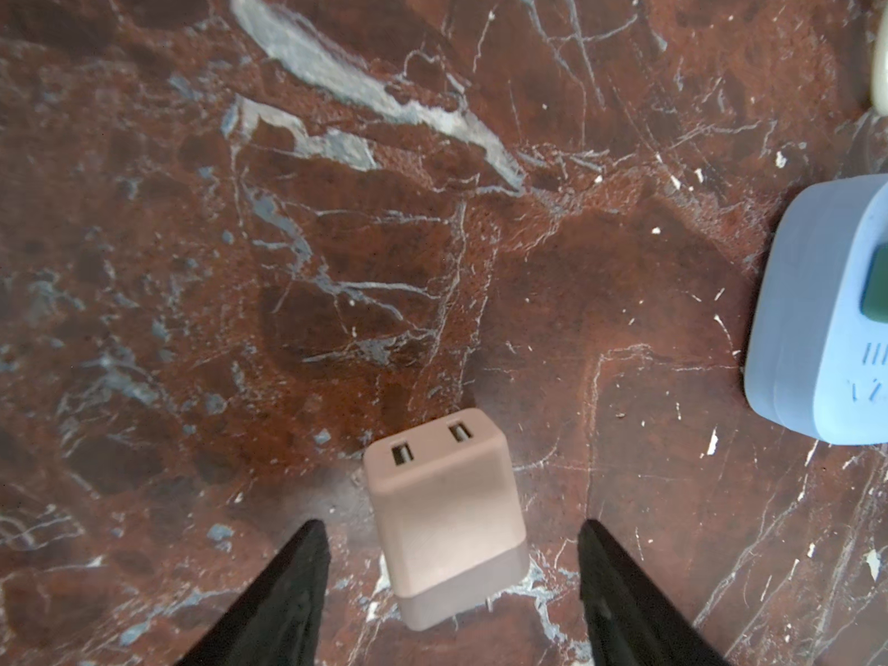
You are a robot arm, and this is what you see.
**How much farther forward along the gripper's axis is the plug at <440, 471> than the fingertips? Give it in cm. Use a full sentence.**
The fingertips would come level with the plug at <440, 471> after a forward move of 1.2cm.

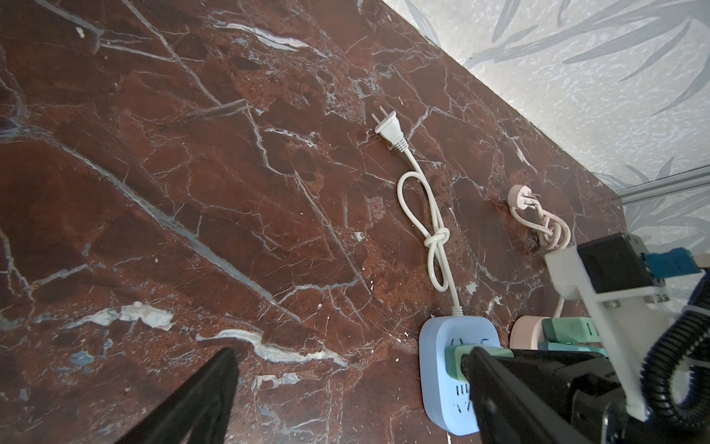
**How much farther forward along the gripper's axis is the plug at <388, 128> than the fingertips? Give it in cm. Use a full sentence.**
The fingertips would come level with the plug at <388, 128> after a forward move of 25.9cm.

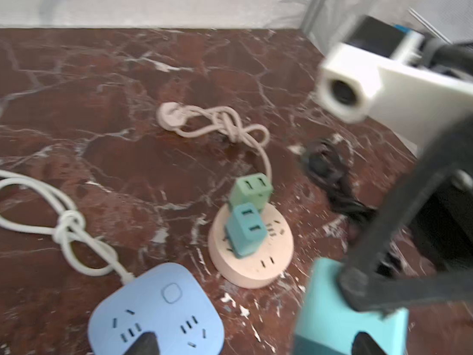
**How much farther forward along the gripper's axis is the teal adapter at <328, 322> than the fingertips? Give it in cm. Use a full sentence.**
The fingertips would come level with the teal adapter at <328, 322> after a forward move of 1.7cm.

